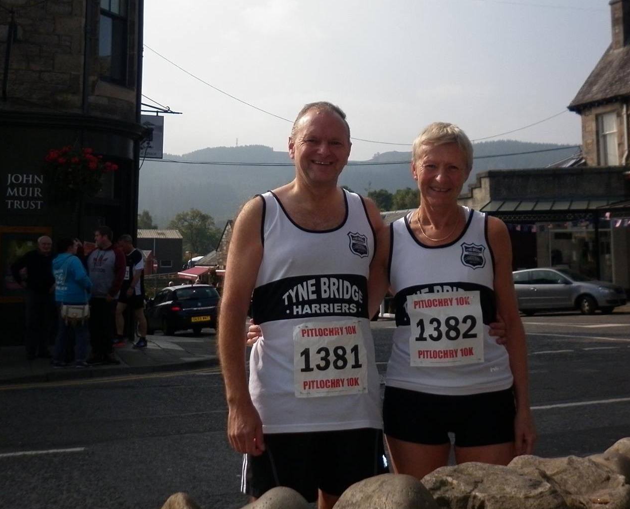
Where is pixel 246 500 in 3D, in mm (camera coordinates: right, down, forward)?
(-452, 1623, 5467)

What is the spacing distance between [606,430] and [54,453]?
15.8ft

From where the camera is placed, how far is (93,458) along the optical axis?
21.9 feet

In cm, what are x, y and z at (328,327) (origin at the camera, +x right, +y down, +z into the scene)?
(5, 26, 295)

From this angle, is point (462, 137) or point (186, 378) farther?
point (186, 378)

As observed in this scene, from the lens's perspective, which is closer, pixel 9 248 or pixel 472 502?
pixel 472 502

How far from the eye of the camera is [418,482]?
96.0 inches

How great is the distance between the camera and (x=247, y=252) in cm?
297

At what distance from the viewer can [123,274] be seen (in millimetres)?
13528

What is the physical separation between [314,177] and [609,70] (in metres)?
33.3

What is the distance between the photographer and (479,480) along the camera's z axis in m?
2.68

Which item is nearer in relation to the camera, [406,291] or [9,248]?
[406,291]

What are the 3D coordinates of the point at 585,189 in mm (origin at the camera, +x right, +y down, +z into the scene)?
(10557, -2549, 32183)

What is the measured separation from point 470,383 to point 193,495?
3.06 m

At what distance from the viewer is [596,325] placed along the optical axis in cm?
1985

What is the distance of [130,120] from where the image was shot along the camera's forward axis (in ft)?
56.2

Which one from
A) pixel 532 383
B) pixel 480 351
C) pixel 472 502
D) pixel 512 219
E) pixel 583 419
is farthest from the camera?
pixel 512 219

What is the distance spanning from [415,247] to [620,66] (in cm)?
3258

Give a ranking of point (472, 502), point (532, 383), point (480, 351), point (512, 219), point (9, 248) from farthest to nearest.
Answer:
point (512, 219) → point (9, 248) → point (532, 383) → point (480, 351) → point (472, 502)

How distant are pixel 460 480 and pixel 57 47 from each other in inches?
583

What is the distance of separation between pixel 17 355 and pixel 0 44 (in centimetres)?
582

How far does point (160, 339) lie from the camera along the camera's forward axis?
60.8ft

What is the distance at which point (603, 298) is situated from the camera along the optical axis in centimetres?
2491
